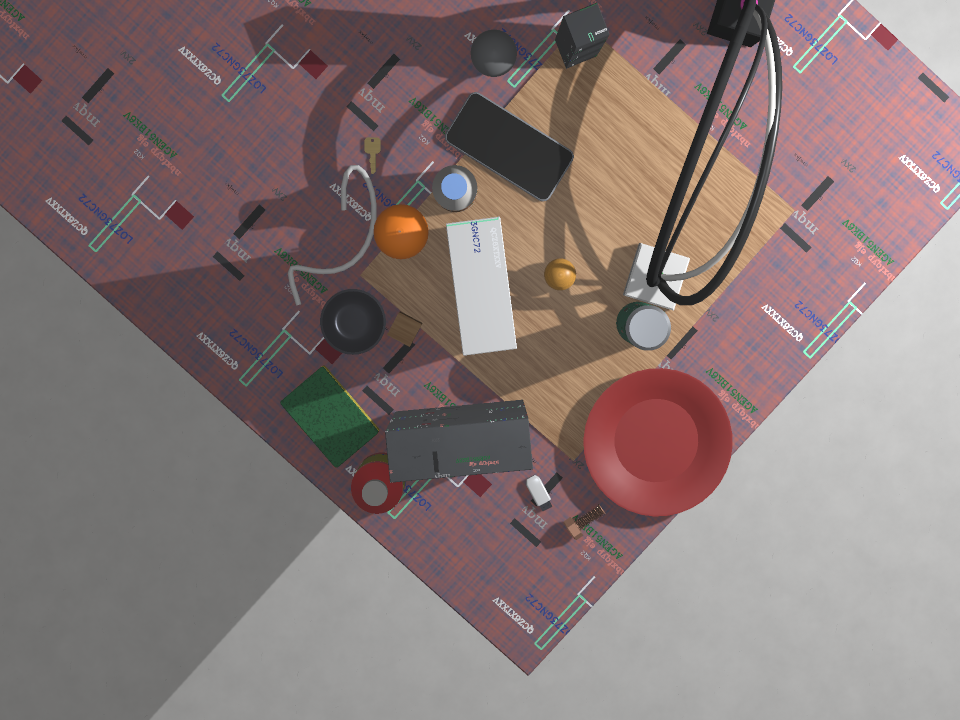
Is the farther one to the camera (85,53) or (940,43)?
(940,43)

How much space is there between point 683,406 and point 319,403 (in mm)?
454

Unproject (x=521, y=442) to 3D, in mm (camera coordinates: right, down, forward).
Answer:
(46, 92, 1740)

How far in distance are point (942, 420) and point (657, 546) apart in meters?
0.57

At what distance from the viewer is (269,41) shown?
6.318 ft

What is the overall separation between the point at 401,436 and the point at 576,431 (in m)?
0.30

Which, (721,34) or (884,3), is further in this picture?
(884,3)

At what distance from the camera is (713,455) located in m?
1.95

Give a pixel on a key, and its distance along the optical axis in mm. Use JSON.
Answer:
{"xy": [372, 150], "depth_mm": 1932}

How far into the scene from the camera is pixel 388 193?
76.33 inches

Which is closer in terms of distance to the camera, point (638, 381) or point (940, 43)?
point (638, 381)

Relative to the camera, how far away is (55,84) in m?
1.93

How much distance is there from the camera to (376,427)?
1.94 m

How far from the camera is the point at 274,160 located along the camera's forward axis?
1.94 m

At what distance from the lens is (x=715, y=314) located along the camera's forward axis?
195.0 centimetres

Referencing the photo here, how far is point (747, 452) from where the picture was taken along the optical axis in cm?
285.9

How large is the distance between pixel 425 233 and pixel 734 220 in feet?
1.26

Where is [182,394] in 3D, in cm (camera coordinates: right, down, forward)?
(-54.4, 6.3, 285.1)
